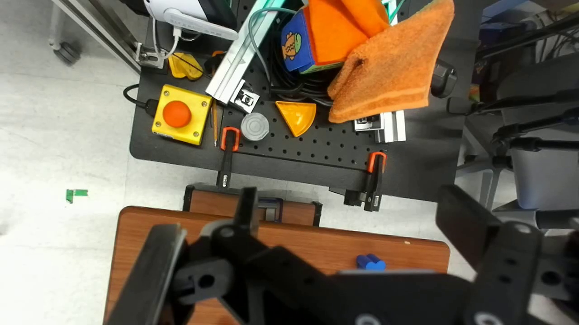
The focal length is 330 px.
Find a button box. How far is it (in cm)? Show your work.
Location: (182, 117)
Opposite edges: (175, 139), (188, 90)
Size in pixels = √((188 - 175)² + (139 - 90)²) = 51 px
True size ≈ 8.6 cm
Depth = focal length × true size / size in pixels = 330 × 8.6 / 51 = 55.6 cm
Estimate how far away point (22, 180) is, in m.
1.19
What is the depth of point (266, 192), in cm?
135.8
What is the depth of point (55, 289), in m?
1.23
